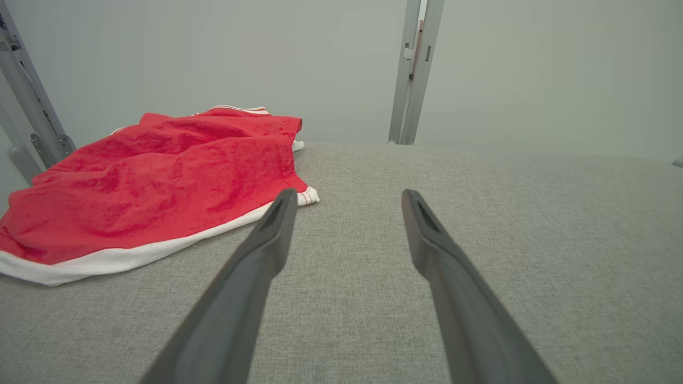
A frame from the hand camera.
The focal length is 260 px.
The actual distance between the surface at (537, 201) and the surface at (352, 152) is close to 253 millimeters.
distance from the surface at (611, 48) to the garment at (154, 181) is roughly 1015 millimeters
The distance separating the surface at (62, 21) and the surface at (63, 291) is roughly 780 millimeters.
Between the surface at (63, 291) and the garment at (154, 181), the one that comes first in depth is the surface at (63, 291).
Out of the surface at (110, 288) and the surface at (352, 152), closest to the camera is the surface at (110, 288).
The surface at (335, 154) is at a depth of 403 millimeters.
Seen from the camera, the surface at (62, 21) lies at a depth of 592 millimeters.
